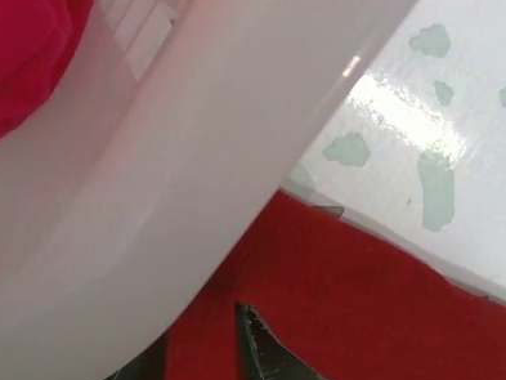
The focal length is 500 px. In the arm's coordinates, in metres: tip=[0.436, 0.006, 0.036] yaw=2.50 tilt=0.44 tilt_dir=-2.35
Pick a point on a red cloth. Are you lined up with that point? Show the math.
Red cloth: at (412, 344)
Spot straight below the gripper: (198, 275)
Error right in the picture ≈ 0.079 m
Error up in the picture ≈ -0.031 m
Picture right, in the arm's axes = (cos(yaw), sin(yaw)) = (cos(2.50), sin(2.50)) = (-0.801, 0.598)
Picture up, in the arm's axes = (-sin(yaw), cos(yaw)) = (-0.598, -0.801)
Move = error right * picture right + error up * picture up = 0.079 * (-0.801, 0.598) + (-0.031) * (-0.598, -0.801) = (-0.045, 0.072) m
New position = tip + move = (0.436, 0.006) + (-0.045, 0.072) = (0.391, 0.078) m
Length of the move = sqrt((-0.045)^2 + 0.072^2) = 0.085 m
Lined up (within 0.02 m)? 0.085 >= 0.02, so no
